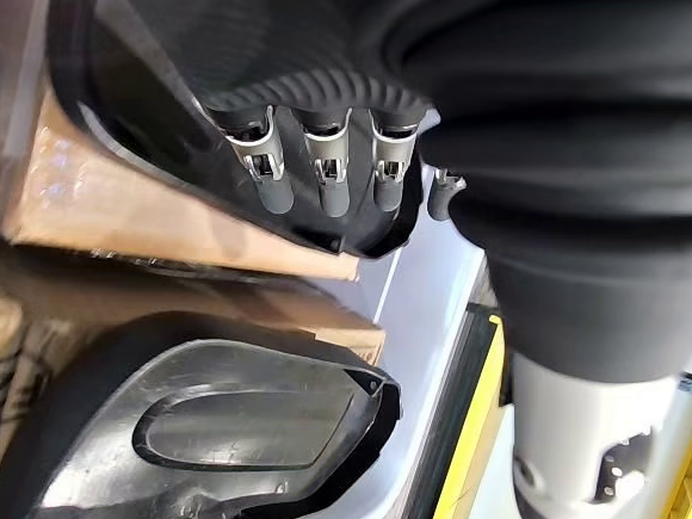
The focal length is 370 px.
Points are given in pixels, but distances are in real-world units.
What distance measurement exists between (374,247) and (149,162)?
22.4cm

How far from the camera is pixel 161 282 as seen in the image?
270 mm

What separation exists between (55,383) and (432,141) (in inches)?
7.95

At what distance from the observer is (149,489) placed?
0.211 metres

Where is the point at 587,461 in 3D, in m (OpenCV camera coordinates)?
(0.041, 0.034, 0.060)

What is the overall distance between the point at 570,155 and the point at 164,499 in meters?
0.272

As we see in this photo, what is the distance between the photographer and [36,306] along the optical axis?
7.11 inches

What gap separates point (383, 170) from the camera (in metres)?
0.166

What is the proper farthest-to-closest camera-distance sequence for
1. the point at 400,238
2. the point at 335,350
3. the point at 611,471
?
the point at 400,238 → the point at 335,350 → the point at 611,471

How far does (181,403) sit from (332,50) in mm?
202

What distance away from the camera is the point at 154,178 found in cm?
21.3

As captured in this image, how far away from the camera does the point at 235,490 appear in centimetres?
25.8

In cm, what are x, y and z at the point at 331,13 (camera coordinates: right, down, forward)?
(-0.2, -4.0, 6.5)

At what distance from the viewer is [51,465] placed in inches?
5.82

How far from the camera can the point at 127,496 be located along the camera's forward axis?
202 millimetres

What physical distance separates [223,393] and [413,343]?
0.239 meters

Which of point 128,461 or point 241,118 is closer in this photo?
point 241,118

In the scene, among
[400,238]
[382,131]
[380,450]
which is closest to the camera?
[382,131]

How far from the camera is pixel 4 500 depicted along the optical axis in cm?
14.9

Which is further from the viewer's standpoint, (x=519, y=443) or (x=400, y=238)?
(x=400, y=238)

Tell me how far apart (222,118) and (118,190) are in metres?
0.139

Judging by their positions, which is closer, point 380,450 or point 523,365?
point 523,365

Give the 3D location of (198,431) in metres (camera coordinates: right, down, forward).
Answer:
(-0.089, 0.105, 0.221)
